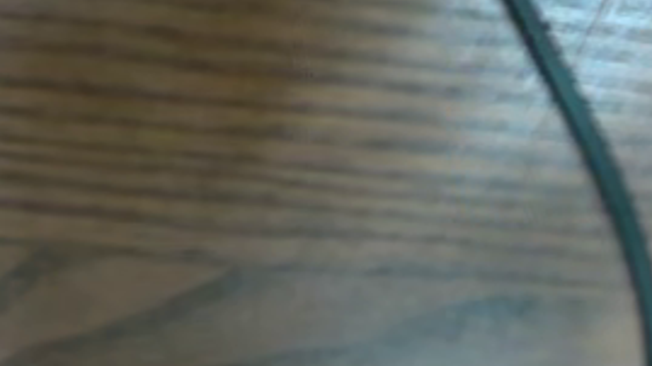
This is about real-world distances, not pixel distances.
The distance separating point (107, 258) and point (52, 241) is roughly 1.0 cm.
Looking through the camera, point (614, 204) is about 13.4 cm away.
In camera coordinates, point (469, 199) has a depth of 13.7 cm.
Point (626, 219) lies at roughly 13.5 cm from the camera.
